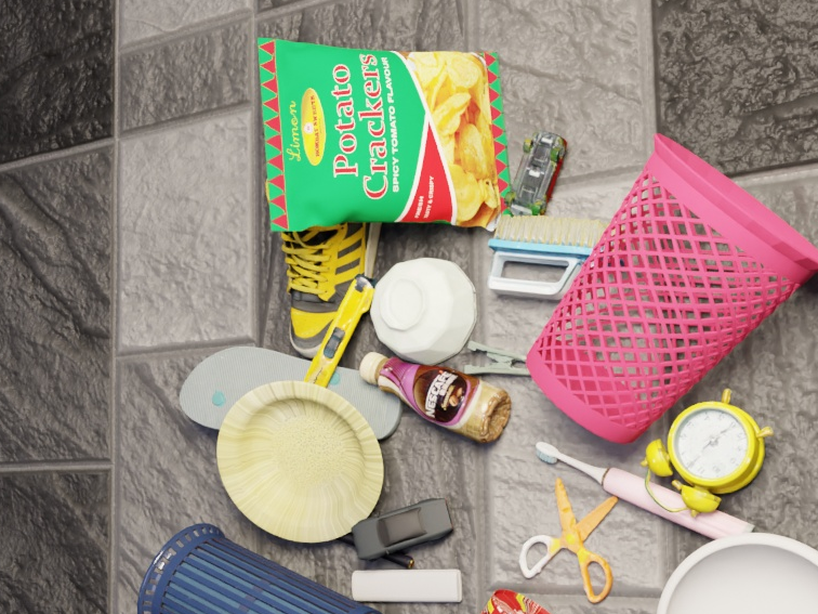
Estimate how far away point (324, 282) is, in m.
1.031
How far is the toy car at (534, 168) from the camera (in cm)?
100.1
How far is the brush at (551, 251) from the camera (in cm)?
97.3
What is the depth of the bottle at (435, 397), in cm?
102.8
